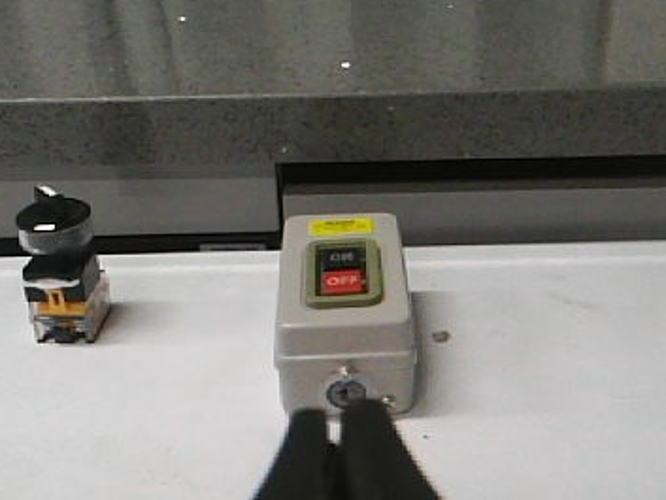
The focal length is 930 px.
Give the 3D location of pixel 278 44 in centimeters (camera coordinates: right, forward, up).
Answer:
(-3.5, 58.4, 13.0)

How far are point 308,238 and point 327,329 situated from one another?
0.243 ft

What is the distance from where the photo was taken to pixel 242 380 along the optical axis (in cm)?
43.5

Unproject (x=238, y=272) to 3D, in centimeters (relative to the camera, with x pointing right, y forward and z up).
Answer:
(-5.3, 52.3, -1.3)

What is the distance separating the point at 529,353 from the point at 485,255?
9.8 centimetres

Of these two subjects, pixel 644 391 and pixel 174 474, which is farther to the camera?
pixel 644 391

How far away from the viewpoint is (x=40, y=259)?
443mm

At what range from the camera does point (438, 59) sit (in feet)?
1.790

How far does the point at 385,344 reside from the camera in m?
0.388

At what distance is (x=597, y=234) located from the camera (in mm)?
546

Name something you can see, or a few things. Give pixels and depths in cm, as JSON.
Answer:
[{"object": "grey box", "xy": [346, 310], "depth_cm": 39.1}]

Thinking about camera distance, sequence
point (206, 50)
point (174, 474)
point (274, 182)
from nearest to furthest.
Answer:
point (174, 474), point (274, 182), point (206, 50)

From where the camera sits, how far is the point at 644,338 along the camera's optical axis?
17.86 inches

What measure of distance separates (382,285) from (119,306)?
6.35 inches

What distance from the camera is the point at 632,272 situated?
510 mm

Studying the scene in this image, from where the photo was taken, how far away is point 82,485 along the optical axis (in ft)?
1.235

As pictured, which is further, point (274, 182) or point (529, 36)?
point (529, 36)

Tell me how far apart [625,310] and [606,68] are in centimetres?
13.8
